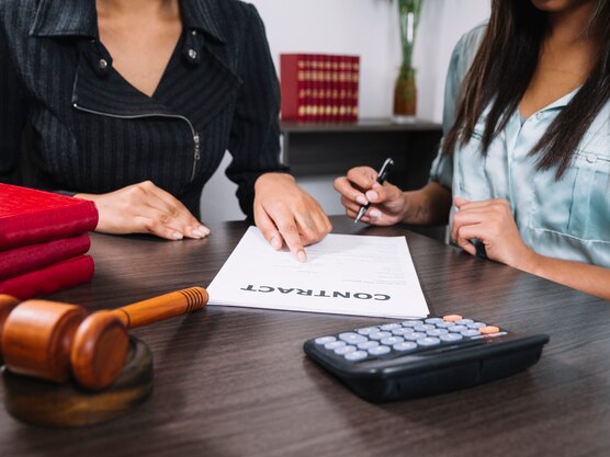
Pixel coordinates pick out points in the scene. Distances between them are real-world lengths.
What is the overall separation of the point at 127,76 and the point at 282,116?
4.96ft

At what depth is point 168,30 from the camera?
1.24 meters

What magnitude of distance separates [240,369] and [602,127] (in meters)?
0.83

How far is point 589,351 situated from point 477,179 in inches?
28.7

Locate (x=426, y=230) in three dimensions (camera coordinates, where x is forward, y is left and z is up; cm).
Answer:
(275, -55, -1)

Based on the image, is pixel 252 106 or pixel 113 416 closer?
pixel 113 416

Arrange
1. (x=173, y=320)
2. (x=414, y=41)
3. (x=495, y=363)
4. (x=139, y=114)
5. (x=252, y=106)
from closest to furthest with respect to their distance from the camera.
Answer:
1. (x=495, y=363)
2. (x=173, y=320)
3. (x=139, y=114)
4. (x=252, y=106)
5. (x=414, y=41)

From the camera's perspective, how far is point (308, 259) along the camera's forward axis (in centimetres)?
81

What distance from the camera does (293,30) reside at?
2667mm

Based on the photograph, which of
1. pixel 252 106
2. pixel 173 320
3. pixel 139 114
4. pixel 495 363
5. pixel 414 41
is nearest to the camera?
pixel 495 363

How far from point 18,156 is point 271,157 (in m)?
0.53

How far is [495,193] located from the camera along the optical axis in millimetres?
1206

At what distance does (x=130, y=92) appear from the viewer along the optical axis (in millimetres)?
1111

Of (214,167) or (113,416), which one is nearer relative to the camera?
(113,416)

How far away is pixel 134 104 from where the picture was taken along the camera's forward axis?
1109 millimetres

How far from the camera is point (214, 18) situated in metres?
1.24

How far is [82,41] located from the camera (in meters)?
1.07

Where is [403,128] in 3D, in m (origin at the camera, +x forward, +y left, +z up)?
(2.57, -0.42, 0.43)

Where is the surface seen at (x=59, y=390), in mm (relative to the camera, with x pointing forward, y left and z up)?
(371, 153, -101)

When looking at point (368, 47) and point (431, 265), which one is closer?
point (431, 265)

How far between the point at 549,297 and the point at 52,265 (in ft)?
1.83

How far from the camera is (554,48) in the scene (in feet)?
3.87

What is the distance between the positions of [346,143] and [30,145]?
1696 millimetres
